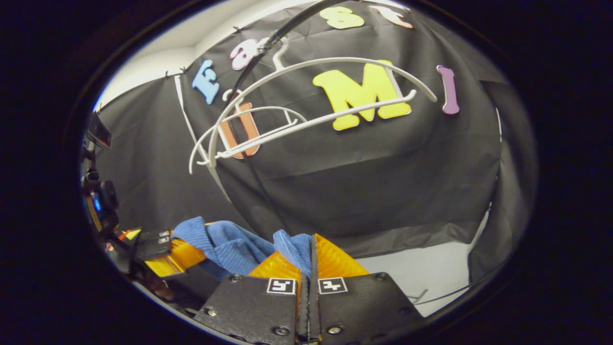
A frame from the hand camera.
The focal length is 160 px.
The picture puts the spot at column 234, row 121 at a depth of 649 millimeters.
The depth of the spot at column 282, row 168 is 767 millimeters.
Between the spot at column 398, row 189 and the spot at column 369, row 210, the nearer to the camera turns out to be the spot at column 398, row 189.
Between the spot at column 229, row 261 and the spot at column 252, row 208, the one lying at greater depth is the spot at column 252, row 208.
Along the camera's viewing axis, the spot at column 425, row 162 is 593 millimeters out.
